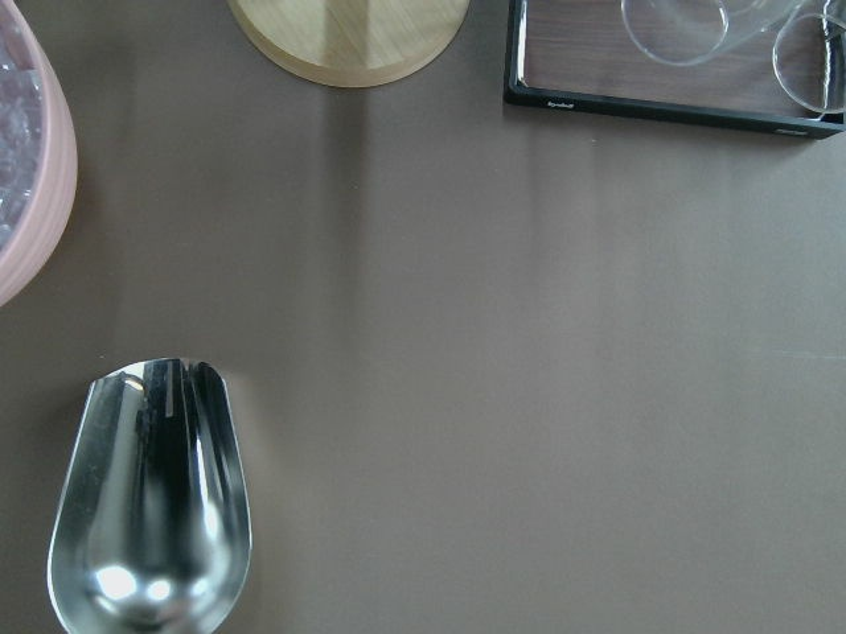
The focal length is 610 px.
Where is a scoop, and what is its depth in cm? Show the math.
Location: (147, 507)
Edge pixels: (60, 495), (246, 495)
Size in the image = 246 - 60 = 186 px
Real size ≈ 8.9 cm
Depth = focal length * real size / size in the image = 610 * 8.9 / 186 = 29.2 cm
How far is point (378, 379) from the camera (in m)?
0.347
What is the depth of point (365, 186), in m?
0.356
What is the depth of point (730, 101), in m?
0.372
